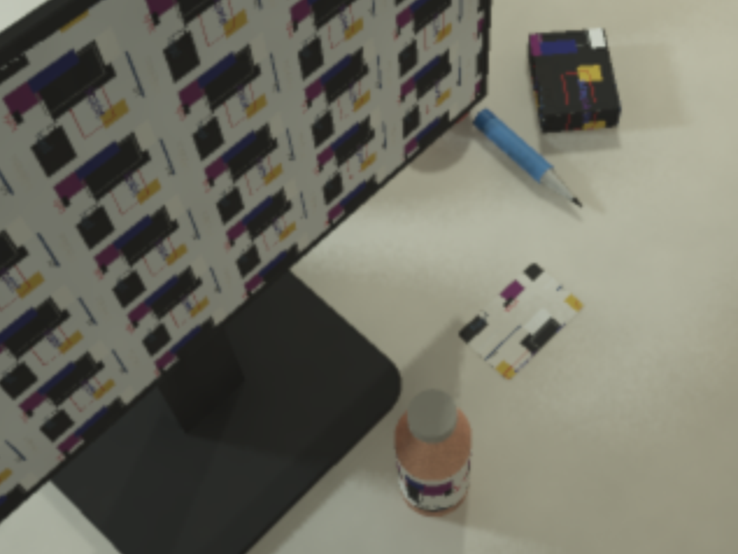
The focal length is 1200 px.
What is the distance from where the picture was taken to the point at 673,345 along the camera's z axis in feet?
2.95

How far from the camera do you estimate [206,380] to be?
0.85 metres

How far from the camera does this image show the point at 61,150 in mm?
547

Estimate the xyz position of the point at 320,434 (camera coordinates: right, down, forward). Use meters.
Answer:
(-0.032, 0.111, 0.880)

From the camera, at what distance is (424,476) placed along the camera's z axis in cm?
77.0

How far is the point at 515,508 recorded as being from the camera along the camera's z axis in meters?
0.86

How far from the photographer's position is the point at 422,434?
73.0cm

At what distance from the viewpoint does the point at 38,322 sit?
2.059 feet

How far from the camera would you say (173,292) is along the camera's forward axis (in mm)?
708

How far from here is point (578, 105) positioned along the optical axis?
0.96 metres

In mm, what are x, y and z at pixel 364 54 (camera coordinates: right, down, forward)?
(-2, -126, 683)

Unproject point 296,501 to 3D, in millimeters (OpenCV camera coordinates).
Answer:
(-47, 155, 864)
